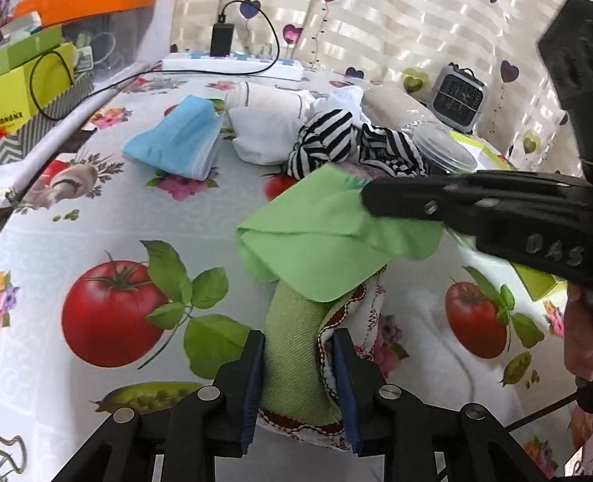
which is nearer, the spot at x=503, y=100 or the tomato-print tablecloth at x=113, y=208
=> the tomato-print tablecloth at x=113, y=208
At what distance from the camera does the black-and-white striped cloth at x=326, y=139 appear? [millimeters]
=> 211 millimeters
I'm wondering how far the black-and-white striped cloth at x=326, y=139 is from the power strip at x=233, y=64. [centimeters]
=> 35.0 centimeters
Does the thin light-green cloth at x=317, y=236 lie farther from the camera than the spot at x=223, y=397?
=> yes
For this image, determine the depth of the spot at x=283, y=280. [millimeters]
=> 130 millimeters
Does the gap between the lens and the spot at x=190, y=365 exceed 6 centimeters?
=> yes
